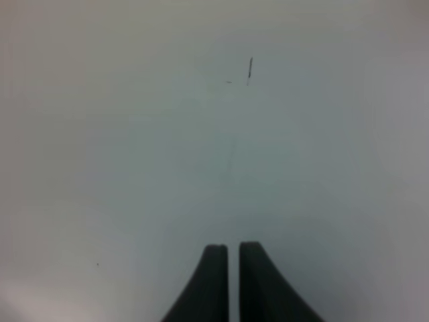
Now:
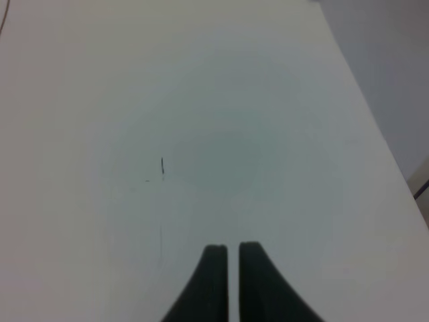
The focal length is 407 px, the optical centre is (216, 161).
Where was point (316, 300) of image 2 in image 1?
[384, 271]
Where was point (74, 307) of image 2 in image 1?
[131, 203]
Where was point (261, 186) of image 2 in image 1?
[362, 125]
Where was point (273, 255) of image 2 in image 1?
[351, 209]
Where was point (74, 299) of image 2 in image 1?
[134, 195]
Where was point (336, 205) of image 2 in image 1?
out of view
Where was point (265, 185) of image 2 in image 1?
[366, 126]
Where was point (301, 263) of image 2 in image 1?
[380, 227]
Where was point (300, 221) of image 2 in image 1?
[394, 179]
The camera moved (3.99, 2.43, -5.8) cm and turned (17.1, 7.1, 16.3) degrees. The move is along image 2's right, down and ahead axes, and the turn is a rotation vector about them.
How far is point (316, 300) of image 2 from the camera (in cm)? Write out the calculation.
Same point in image 1: (384, 271)
Lens distortion: small
With the camera's turn undone = (384, 271) rotated by (-17.1, -7.1, -16.3) degrees = (386, 355)
Parallax in x = 386 − 316 = 70 px
Pixels from centre = 386 − 216 = 170 px
Depth = (focal length × move right − pixels from centre × move ahead) / parallax = (407 × 3.99 − 170 × (-5.8)) / 70 = (1623.93 − (-986)) / 70 = 2609.93 / 70 = 37.3 cm
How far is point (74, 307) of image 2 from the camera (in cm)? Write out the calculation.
Same point in image 1: (131, 203)
Lens distortion: small
With the camera's turn undone = (131, 203) rotated by (-17.1, -7.1, -16.3) degrees = (103, 370)
Parallax in y = 370 − 307 = 63 px
Pixels from centre = 370 − 161 = 209 px
Depth = (focal length × move down − pixels from centre × move ahead) / parallax = (407 × 2.43 − 209 × (-5.8)) / 63 = (989.01 − (-1212.2)) / 63 = 2201.21 / 63 = 34.9 cm
